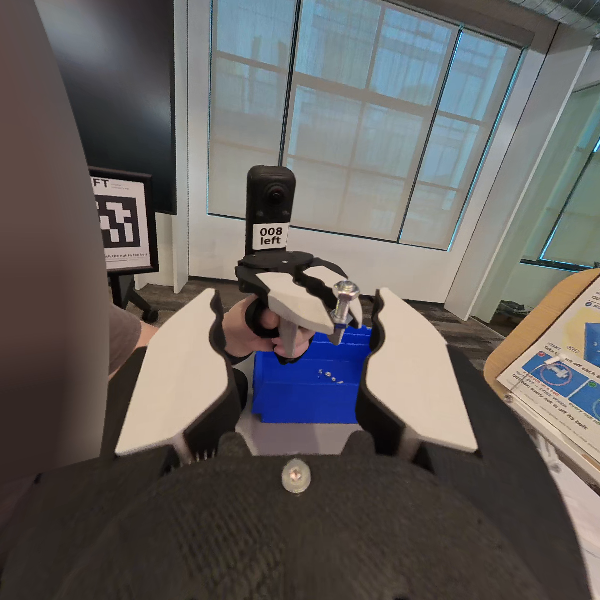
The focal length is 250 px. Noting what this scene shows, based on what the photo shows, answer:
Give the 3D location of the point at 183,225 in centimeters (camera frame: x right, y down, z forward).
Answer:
(-116.6, -74.8, 251.5)

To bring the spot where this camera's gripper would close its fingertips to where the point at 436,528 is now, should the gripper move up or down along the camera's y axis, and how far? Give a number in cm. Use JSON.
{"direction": "down", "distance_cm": 4.6}

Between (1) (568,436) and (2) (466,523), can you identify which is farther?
(1) (568,436)

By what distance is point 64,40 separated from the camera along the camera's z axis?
0.969 m

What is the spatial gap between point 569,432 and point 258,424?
42.6 centimetres

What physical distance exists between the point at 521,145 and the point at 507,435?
12.580 feet

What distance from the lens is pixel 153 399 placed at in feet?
0.228

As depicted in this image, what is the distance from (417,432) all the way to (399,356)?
2.6 cm

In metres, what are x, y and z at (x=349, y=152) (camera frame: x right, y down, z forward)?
(0.528, -1.571, 2.683)

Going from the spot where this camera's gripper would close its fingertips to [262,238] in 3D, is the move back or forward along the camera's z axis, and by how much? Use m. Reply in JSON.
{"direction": "forward", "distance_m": 0.118}

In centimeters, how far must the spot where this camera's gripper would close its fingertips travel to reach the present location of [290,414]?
34.6

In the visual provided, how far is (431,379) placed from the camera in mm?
75

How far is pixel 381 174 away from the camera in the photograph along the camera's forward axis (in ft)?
9.235

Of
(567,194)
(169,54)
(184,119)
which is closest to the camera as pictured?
(169,54)

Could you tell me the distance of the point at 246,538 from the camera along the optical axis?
4.2 cm

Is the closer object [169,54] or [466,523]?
[466,523]

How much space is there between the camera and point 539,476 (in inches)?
2.11

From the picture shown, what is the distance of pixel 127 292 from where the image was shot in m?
1.429

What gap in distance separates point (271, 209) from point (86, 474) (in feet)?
0.751

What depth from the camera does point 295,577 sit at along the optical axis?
0.126 feet

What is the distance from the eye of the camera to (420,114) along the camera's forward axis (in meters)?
2.634

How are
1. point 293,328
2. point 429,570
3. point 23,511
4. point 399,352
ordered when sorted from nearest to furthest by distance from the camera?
1. point 429,570
2. point 399,352
3. point 293,328
4. point 23,511

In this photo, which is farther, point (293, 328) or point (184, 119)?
point (184, 119)

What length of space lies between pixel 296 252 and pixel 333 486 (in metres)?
0.235

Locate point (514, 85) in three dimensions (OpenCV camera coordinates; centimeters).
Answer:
(218.8, -218.8, 256.8)

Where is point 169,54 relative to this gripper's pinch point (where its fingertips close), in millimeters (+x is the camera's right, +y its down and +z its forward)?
(-539, -1009, 898)

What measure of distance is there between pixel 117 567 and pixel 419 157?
3.475m
